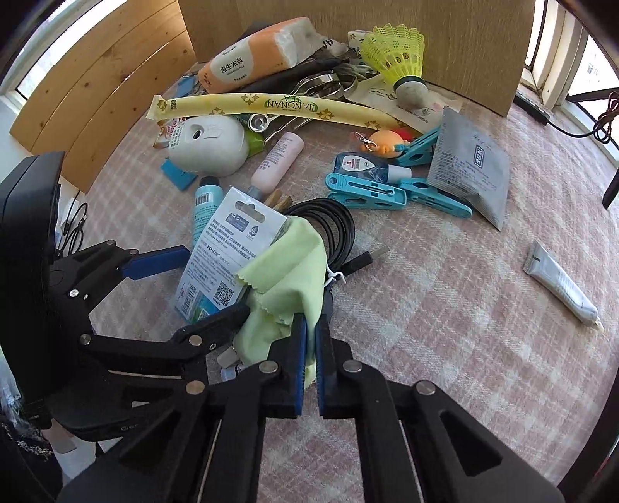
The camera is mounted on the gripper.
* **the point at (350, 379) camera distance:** 7.2cm.
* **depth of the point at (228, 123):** 15.8cm.
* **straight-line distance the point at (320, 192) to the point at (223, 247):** 7.9cm.
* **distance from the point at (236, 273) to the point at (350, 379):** 10.0cm.
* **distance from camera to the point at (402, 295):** 13.7cm.
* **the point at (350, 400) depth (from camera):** 6.6cm.
